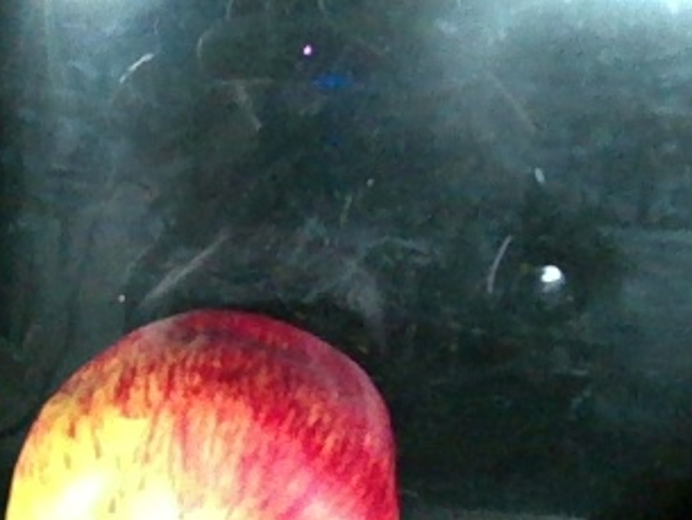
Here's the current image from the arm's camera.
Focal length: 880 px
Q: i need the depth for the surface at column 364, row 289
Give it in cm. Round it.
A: 19
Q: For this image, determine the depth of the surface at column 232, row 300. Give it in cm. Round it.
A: 19
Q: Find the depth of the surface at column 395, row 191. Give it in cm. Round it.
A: 18
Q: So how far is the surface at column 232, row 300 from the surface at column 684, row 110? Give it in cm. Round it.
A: 10
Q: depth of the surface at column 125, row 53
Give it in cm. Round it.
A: 18
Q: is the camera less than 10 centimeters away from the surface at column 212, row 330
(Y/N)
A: N.
